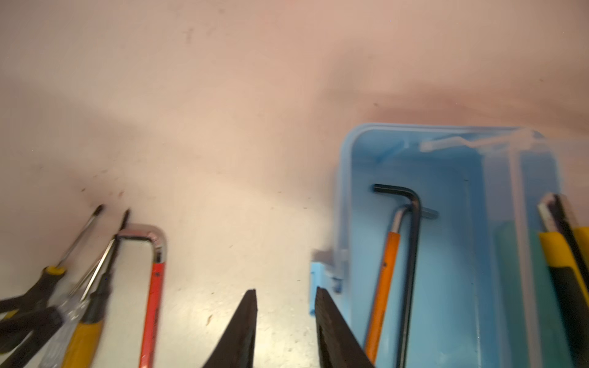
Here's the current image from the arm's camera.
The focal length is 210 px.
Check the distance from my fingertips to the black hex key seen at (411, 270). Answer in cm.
Around 17.3 cm to the black hex key seen at (411, 270).
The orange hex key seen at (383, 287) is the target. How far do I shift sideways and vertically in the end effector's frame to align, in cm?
In the gripper's own frame, pointing the fingers straight at the orange hex key seen at (383, 287) calls for a shift of 10.1 cm right and 9.1 cm down.
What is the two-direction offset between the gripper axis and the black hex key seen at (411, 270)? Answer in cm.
The in-plane displacement from the gripper axis to the black hex key seen at (411, 270) amounts to 13.0 cm right and 7.8 cm down.
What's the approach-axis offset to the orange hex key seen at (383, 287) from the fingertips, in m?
I'd say 0.076 m.
